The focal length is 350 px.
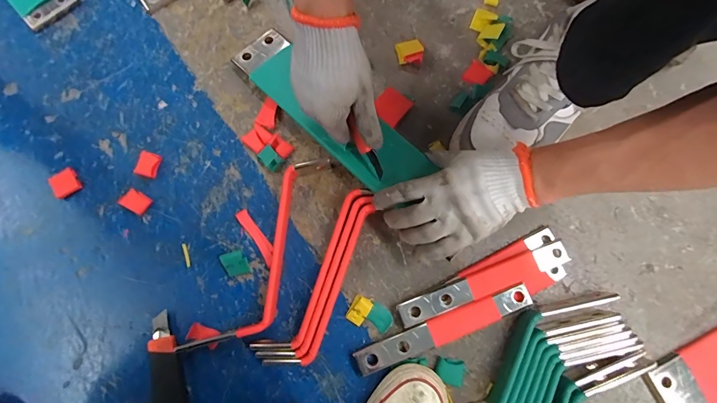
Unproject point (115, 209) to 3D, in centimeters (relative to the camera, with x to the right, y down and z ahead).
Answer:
(-31.2, 1.0, 45.2)

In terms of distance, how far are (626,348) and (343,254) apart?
33.8cm

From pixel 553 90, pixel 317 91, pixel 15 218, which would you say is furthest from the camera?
pixel 15 218

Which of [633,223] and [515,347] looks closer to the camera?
[515,347]

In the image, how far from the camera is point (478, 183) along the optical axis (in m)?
0.37

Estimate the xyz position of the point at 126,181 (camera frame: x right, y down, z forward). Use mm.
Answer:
(-303, -26, 459)

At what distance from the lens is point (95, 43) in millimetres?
500

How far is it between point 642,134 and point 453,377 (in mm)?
311

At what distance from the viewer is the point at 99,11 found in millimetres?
510

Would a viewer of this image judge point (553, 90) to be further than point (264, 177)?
No

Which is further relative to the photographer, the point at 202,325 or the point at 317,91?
the point at 202,325

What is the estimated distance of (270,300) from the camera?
41.3 centimetres

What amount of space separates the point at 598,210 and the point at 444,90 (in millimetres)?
255

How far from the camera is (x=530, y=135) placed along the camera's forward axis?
422 millimetres

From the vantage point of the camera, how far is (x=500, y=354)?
0.42 metres

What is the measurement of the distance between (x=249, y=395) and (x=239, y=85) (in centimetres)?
40.0

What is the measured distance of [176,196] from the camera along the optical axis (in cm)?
46.1

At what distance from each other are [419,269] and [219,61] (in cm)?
40.0

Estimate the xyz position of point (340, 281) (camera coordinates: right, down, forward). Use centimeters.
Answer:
(-2.1, 9.4, 41.5)

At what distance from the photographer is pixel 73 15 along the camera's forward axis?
50.7cm

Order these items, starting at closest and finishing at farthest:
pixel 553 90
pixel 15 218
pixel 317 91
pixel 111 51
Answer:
pixel 317 91 < pixel 553 90 < pixel 15 218 < pixel 111 51

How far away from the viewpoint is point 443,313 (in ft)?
1.37

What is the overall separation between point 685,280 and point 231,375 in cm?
56.4
